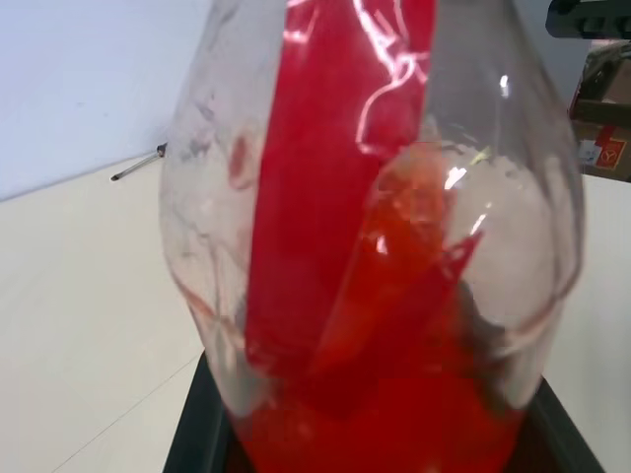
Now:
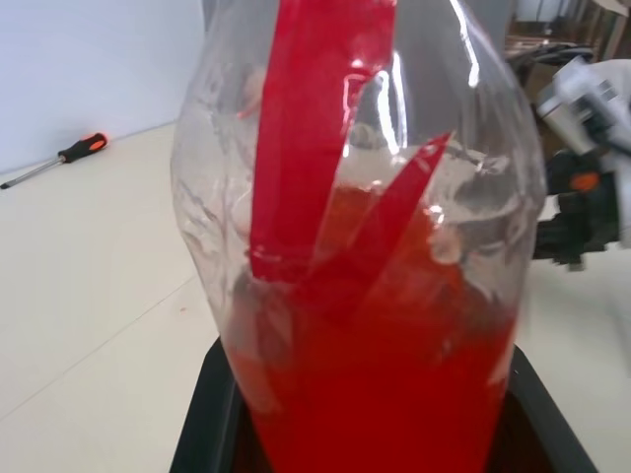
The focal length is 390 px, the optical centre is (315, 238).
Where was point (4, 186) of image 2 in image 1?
[114, 178]
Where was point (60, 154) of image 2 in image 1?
[158, 148]
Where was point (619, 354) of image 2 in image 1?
out of view
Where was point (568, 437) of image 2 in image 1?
on the gripper
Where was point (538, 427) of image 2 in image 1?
on the gripper
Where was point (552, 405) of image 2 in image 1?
on the gripper
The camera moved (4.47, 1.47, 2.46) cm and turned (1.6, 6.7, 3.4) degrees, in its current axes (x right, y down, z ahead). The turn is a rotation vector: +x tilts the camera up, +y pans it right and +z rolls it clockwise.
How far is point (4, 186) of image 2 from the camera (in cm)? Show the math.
Match in image 1: (114, 178)
Lens distortion: too large to triangulate
Depth by eye ≈ 49.3 cm
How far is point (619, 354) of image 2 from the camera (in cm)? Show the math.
Match in image 1: out of view, so can't triangulate
Depth by eye ≈ 25.9 cm
